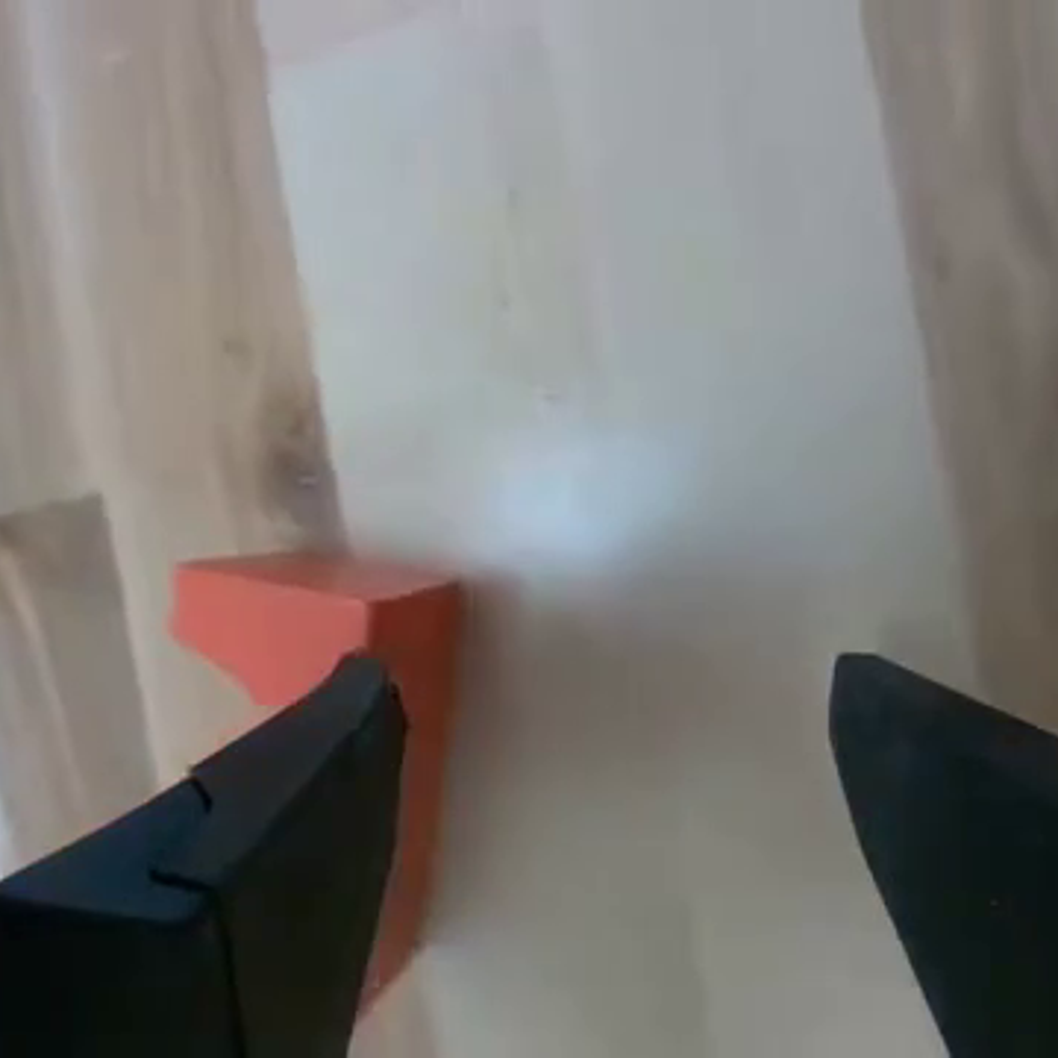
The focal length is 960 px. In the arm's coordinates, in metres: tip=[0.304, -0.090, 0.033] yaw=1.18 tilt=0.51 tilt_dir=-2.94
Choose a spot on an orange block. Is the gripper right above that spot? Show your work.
Orange block: pixel (274, 612)
Where the gripper would land: (660, 684)
Gap right in the image ≈ -0.044 m
Gap up in the image ≈ 0.010 m
Image right, in the arm's axes = (cos(yaw), sin(yaw)) = (cos(1.18), sin(1.18)) = (0.381, 0.925)
Image up, in the arm's axes = (-sin(yaw), cos(yaw)) = (-0.925, 0.381)
Move = gap right × image right + gap up × image up = -0.044 × (0.381, 0.925) + 0.010 × (-0.925, 0.381) = (-0.026, -0.037) m
New position = tip + move = (0.304, -0.090) + (-0.026, -0.037) = (0.278, -0.127) m
Length of the move = √((-0.026)² + (-0.037)²) = 0.045 m
Lined up (within 0.02 m)? 0.045 ≥ 0.02, so no
